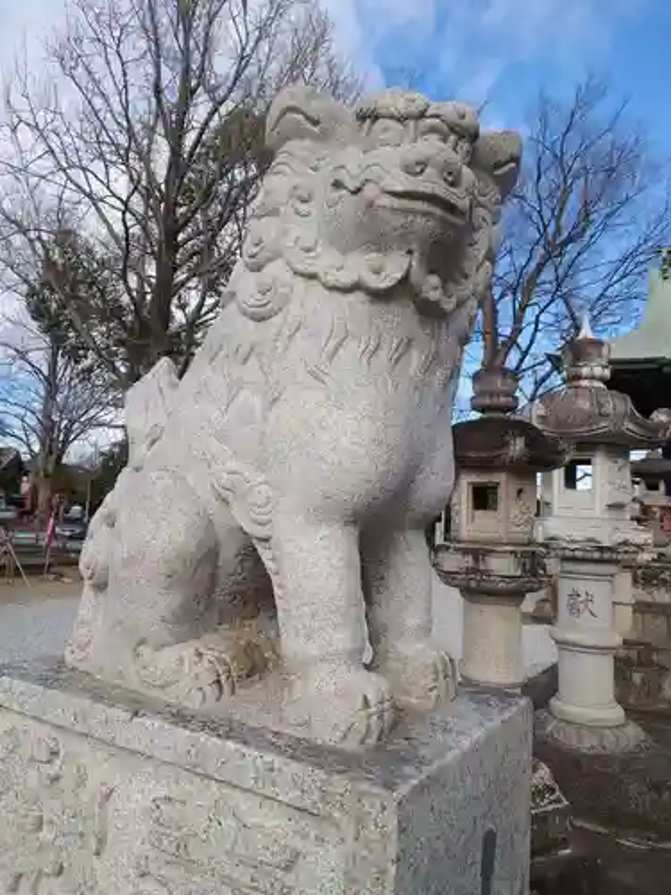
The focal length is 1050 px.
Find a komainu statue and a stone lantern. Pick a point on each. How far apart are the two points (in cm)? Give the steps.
Komainu statue: at (308, 432), depth ~ 180.1 cm
Stone lantern: at (496, 528), depth ~ 421.3 cm
Offset in the image plane ~ 77.9 cm
Depth offset = 421.3 - 180.1 = 241.2 cm
Distance = sqrt(offset in the image plane**2 + depth offset**2) = sqrt(77.9**2 + 241.2**2) = 253.5 cm
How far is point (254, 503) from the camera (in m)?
1.848
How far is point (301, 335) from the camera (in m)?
1.838
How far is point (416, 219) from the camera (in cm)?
172.8
